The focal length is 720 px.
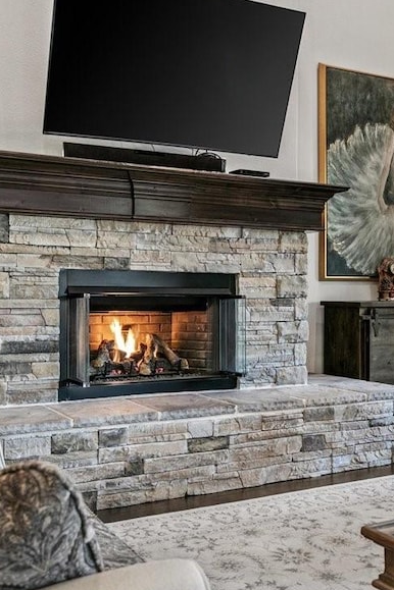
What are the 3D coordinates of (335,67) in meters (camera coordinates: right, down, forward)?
(1.02, -1.67, 5.37)

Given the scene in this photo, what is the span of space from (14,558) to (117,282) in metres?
2.95

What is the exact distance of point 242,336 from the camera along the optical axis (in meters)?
4.30

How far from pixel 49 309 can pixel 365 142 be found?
2935 millimetres

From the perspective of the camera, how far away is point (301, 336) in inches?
176

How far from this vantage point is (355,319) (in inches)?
191

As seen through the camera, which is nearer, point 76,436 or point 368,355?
point 76,436

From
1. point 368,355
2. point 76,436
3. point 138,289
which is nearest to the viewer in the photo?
point 76,436

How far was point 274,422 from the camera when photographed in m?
3.76

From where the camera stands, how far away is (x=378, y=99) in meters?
5.54

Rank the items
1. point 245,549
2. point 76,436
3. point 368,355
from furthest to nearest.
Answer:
point 368,355 → point 76,436 → point 245,549

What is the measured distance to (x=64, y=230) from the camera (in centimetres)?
380

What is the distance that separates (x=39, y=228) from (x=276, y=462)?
68.0 inches

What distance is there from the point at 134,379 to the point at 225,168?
4.48 feet

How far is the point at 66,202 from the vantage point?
3.73 metres

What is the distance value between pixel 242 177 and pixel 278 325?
946 millimetres

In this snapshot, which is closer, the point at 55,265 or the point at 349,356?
the point at 55,265

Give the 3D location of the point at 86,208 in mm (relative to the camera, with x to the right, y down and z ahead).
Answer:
(-573, -447, 3780)

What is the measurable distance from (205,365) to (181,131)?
137cm

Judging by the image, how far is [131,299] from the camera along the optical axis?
13.5 ft

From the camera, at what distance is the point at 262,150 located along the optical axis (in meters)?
4.46

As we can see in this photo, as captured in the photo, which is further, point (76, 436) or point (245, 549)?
point (76, 436)

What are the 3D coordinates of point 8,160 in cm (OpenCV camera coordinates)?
(-90, -64, 350)
